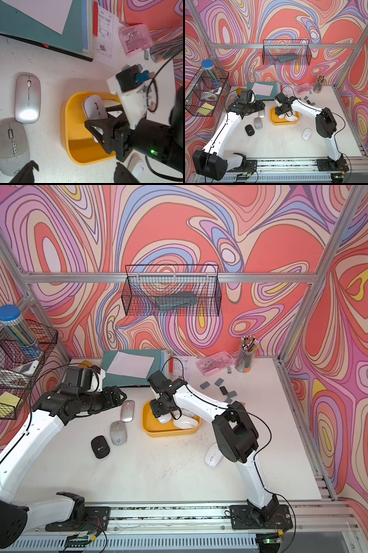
How far forward of the tool tip is the white mouse at 94,108, along the tool axis? Answer in millimetres.

181

Compute the lateral displacement of the white mouse at 94,108 from the center of the fingertips. Answer in millimetres.

49 right

